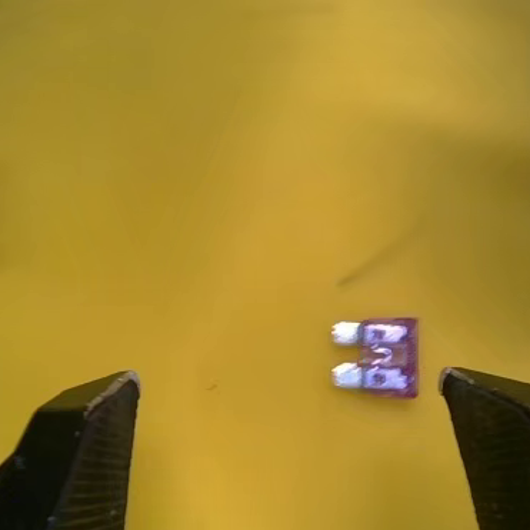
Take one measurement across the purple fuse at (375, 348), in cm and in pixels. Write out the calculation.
Actual size ≈ 1.7 cm
Opposite edges: (375, 320), (375, 393)
Size in pixels = 393 − 320 = 73 px
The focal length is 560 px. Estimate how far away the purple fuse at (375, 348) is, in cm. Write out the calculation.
Distance from the camera = focal length × actual size ÷ size in pixels = 560 × 1.7 ÷ 73 = 13.0 cm
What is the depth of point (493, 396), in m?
0.08
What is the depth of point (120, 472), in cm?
8.8
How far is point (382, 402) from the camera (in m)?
0.13
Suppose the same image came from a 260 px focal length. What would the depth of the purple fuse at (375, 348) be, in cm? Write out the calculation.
Distance from the camera = focal length × actual size ÷ size in pixels = 260 × 1.7 ÷ 73 = 6.1 cm
